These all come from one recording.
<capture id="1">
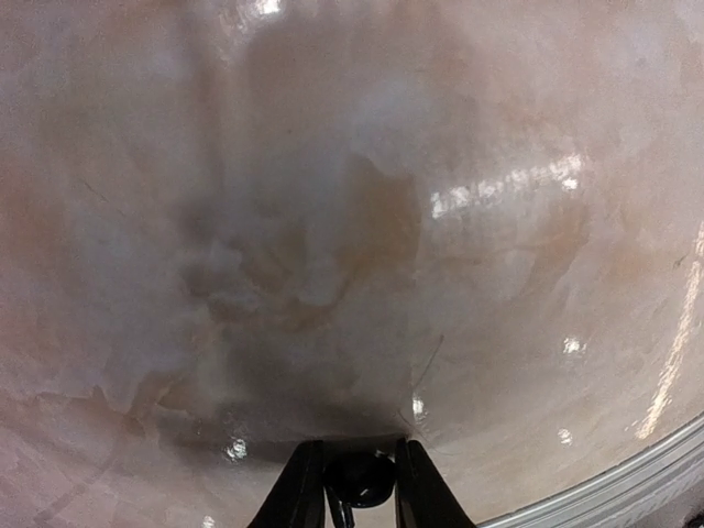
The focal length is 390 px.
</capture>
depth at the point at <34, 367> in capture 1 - 0.075 metres.
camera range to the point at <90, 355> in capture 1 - 0.074 metres.
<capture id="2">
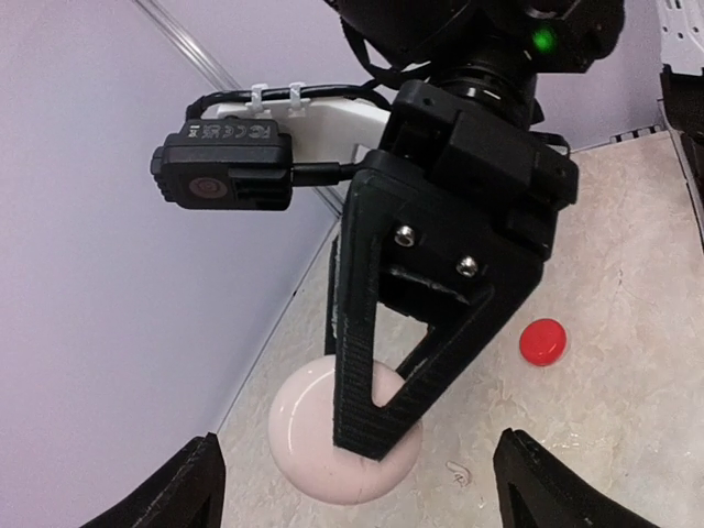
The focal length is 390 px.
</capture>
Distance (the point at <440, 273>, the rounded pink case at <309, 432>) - 0.063 metres.
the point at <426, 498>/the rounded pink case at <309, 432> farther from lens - The point at <426, 498>.
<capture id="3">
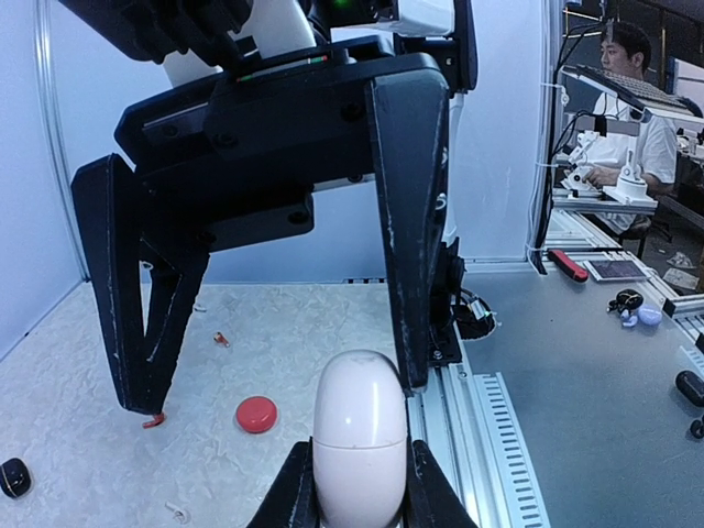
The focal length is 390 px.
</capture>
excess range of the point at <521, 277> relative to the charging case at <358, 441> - 0.631 metres.
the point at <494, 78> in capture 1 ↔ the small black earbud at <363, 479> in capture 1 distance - 0.091 metres.
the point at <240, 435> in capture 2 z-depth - 0.586 metres.
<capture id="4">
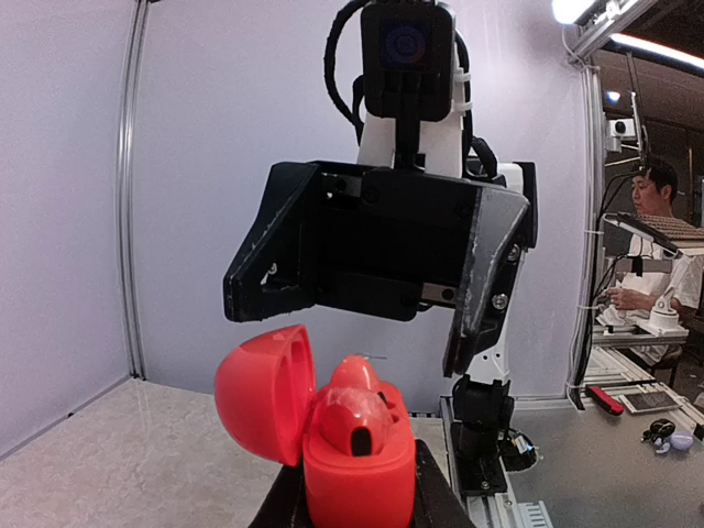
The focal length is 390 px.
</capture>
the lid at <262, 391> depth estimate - 0.061 metres.
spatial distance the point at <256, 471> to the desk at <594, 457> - 0.549 metres.
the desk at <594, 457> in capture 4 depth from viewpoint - 0.507 metres.
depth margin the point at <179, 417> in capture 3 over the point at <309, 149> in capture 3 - 0.304 metres.
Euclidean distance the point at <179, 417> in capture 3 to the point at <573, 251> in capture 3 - 0.843 metres.
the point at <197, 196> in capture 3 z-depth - 0.136 metres.
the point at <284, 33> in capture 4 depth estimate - 0.707 metres.
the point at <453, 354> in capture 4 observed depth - 0.113 metres.
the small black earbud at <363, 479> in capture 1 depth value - 0.086 metres.
